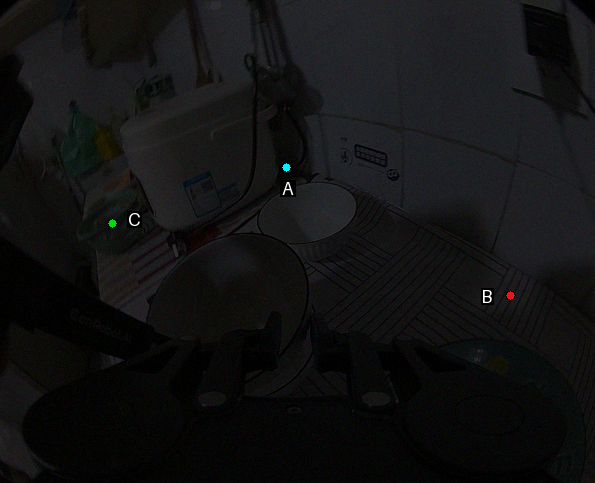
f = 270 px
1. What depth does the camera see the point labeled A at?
approx. 0.536 metres
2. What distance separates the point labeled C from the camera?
approx. 0.393 metres
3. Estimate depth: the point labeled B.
approx. 0.229 metres
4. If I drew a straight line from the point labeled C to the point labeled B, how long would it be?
approx. 0.576 metres
